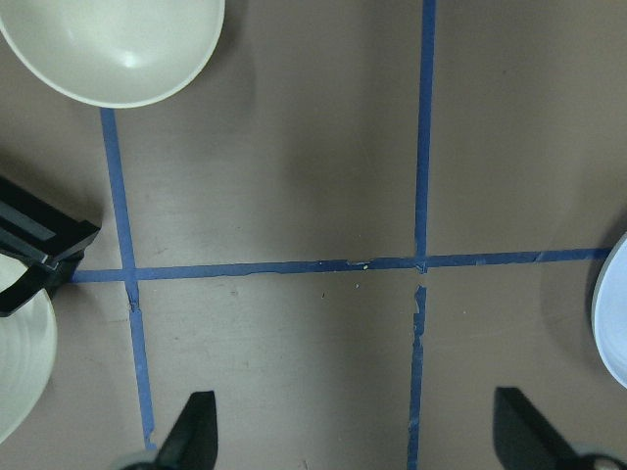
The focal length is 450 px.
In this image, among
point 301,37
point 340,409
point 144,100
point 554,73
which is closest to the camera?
point 144,100

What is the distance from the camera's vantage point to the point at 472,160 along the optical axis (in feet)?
1.211

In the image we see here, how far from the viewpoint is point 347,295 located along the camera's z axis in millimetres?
388

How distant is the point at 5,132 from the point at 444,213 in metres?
0.343

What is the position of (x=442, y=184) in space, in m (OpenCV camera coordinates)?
(0.103, -0.043, 0.372)

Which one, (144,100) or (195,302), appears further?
(195,302)

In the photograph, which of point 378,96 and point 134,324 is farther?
point 134,324

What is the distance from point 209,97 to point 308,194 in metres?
0.104

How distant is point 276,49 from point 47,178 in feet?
0.651

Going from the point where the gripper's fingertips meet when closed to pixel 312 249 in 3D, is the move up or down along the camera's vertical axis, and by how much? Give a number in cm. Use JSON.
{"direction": "up", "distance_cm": 4.7}

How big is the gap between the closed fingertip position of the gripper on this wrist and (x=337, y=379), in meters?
0.257

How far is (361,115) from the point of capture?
0.352 metres

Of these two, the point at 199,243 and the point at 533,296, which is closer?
the point at 199,243

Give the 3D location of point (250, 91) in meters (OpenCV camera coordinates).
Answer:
(-0.049, -0.109, 0.341)

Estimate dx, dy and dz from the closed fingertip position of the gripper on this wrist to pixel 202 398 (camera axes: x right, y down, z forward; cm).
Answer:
(-4.7, -0.8, -2.2)

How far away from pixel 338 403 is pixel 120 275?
0.724 ft

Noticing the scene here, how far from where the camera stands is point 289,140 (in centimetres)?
35.2

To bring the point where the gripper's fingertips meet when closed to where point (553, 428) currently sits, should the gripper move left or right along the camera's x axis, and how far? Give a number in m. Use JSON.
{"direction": "right", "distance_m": 0.049}

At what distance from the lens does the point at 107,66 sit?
0.313 m

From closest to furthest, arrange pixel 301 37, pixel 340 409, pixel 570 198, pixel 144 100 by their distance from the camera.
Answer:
1. pixel 144 100
2. pixel 301 37
3. pixel 570 198
4. pixel 340 409

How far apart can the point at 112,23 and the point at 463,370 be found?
400 millimetres

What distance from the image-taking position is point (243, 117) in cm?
34.5

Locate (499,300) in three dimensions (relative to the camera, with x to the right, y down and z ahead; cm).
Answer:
(16.2, 5.6, 40.2)

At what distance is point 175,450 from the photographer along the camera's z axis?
112 millimetres

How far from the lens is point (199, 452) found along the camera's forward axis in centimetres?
12.5

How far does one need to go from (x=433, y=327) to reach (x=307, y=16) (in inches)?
10.84

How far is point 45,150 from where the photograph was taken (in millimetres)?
339
